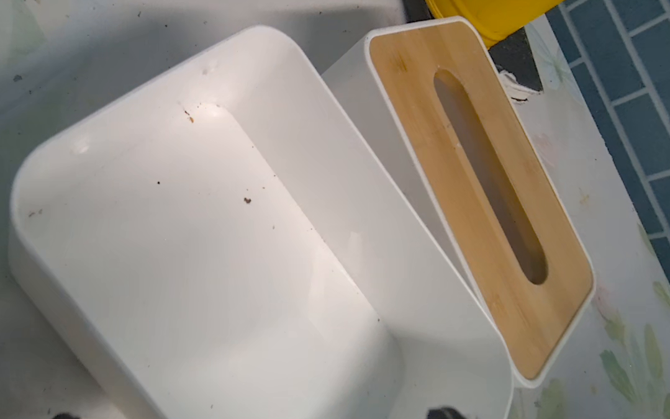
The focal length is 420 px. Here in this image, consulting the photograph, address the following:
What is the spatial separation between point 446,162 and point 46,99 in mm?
185

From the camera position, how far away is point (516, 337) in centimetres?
21.7

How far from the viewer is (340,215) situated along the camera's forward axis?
210mm

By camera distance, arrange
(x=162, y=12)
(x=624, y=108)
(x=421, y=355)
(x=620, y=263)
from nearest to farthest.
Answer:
(x=162, y=12), (x=421, y=355), (x=620, y=263), (x=624, y=108)

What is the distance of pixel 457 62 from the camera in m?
0.257

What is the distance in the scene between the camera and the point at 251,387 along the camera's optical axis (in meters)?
0.181

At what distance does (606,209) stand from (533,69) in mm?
173

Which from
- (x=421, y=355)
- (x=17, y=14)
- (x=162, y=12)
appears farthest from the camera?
(x=421, y=355)

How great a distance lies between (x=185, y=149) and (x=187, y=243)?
42mm

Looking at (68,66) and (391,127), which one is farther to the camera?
(391,127)

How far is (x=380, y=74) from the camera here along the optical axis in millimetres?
202

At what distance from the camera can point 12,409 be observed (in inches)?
4.83

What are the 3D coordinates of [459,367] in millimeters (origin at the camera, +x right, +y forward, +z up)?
(56, 219, -69)

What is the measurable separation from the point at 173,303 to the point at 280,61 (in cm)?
10.5

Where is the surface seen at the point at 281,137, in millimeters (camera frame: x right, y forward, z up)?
(-28, 199, 33)

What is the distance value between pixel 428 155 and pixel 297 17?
0.412 ft

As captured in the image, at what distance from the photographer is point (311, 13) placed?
0.272m

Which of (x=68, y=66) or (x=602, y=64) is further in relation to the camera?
(x=602, y=64)

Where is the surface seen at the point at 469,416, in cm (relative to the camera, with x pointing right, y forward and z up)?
(5.4, 19.9, -8.2)

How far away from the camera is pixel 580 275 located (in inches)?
11.08

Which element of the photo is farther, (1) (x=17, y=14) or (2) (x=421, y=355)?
(2) (x=421, y=355)

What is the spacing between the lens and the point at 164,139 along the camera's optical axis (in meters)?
0.179

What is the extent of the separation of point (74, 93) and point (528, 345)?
0.234m
